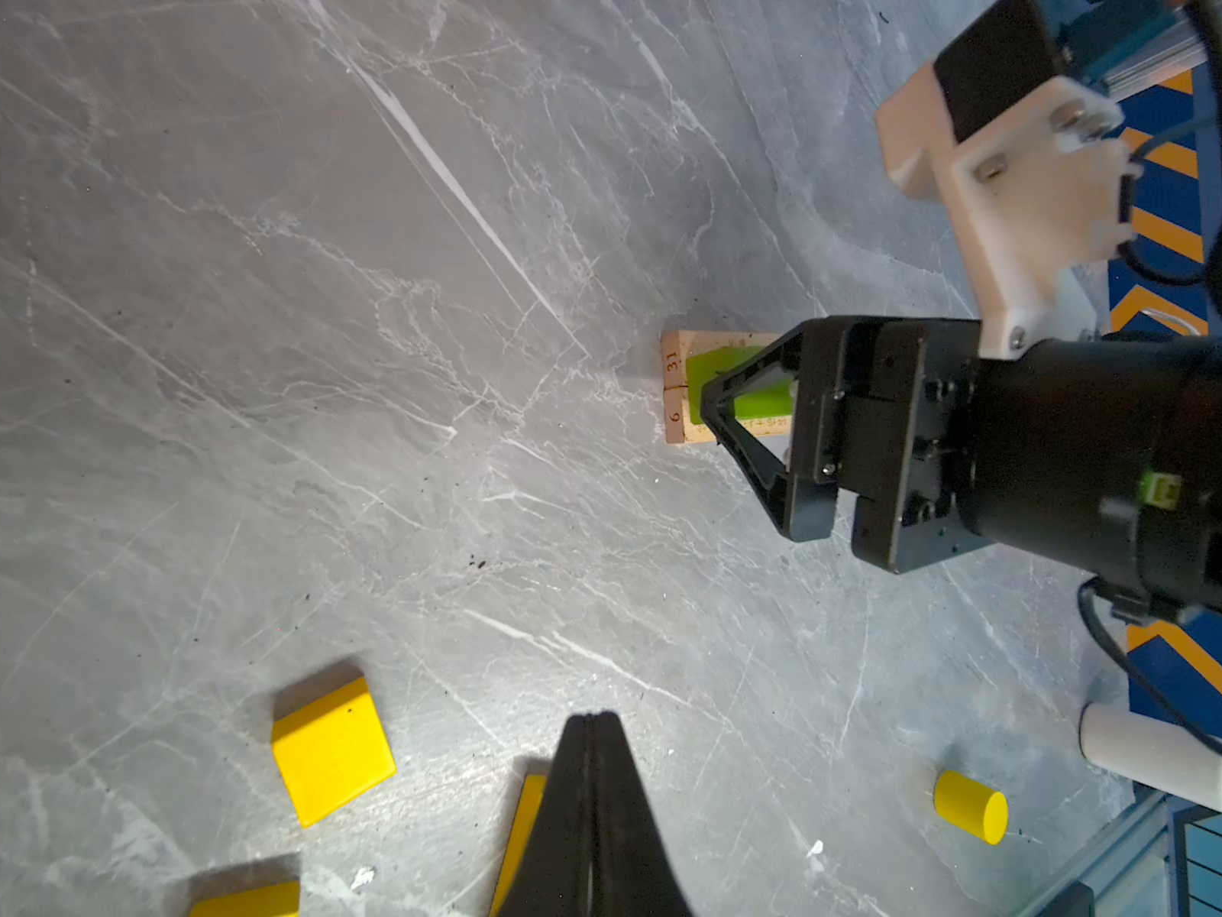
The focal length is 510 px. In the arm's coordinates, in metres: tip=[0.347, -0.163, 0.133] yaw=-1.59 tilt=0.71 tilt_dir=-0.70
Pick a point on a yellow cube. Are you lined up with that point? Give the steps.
Yellow cube: pixel (330, 743)
Going straight down, the gripper lands at: (441, 610)
Gap right in the image ~ -0.037 m
Gap up in the image ~ -0.033 m
Image right, in the arm's axes = (cos(yaw), sin(yaw)) = (cos(-1.59), sin(-1.59)) = (-0.019, -1.000)
Image up, in the arm's axes = (-sin(yaw), cos(yaw)) = (1.000, -0.019)
Move = gap right * image right + gap up * image up = -0.037 * (-0.019, -1.000) + (-0.033) * (1.000, -0.019) = (-0.032, 0.038) m
Goal = tip + move = (0.347, -0.163) + (-0.032, 0.038) = (0.315, -0.125) m
Length of the move = sqrt((-0.032)**2 + 0.038**2) = 0.050 m
Lined up (within 0.02 m)? 0.050 >= 0.02, so no
